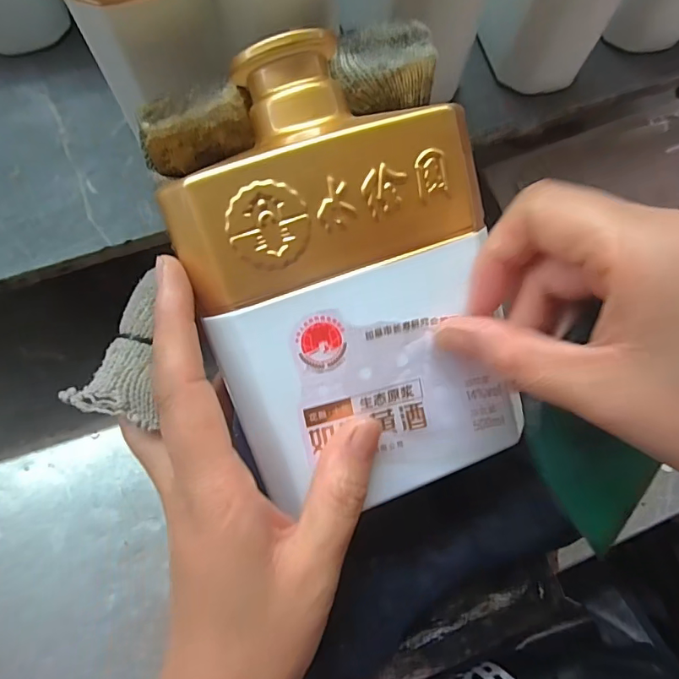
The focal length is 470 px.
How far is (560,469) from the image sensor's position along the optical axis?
0.17 m

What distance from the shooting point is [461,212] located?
171 millimetres

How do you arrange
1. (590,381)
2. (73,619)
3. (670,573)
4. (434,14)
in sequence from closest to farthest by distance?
(590,381) → (434,14) → (73,619) → (670,573)

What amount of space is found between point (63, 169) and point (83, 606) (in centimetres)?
26.1

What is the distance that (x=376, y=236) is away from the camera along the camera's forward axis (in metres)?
0.16

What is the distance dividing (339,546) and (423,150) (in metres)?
0.14

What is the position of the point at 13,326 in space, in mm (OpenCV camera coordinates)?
(-237, -10, 346)

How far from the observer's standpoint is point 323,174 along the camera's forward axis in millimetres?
155

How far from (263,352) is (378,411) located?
4.9 cm

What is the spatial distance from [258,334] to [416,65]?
0.12 metres

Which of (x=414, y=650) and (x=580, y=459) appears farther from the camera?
(x=414, y=650)

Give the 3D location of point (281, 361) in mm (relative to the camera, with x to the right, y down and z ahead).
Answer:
(-20, 8, 166)

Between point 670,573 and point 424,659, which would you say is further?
point 670,573

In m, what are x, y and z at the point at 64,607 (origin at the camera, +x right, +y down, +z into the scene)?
(-0.170, 0.166, 0.293)

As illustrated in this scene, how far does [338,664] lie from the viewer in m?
0.21

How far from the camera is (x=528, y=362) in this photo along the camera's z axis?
15.4cm

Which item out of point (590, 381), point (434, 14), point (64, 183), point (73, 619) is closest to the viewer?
point (590, 381)

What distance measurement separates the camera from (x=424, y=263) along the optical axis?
0.563 feet

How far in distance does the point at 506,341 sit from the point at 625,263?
1.65 inches

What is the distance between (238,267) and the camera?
0.16 m

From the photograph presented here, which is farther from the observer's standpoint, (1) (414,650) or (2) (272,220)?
(1) (414,650)

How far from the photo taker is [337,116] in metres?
0.17

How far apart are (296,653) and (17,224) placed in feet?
0.79
